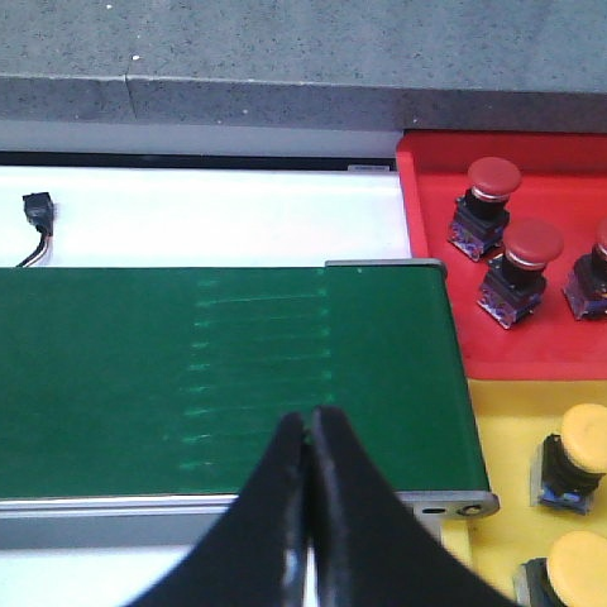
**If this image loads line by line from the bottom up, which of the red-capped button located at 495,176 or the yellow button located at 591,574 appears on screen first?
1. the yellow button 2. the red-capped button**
1. the yellow button

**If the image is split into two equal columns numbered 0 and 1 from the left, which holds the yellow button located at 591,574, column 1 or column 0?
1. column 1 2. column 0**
1. column 1

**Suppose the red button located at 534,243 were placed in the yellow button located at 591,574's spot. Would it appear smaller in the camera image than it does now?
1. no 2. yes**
1. no

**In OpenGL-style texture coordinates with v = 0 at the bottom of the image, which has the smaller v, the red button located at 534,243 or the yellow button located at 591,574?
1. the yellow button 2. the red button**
1. the yellow button

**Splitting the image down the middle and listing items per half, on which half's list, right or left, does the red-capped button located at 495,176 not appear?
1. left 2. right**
1. left

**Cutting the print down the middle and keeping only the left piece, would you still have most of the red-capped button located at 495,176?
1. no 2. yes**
1. no

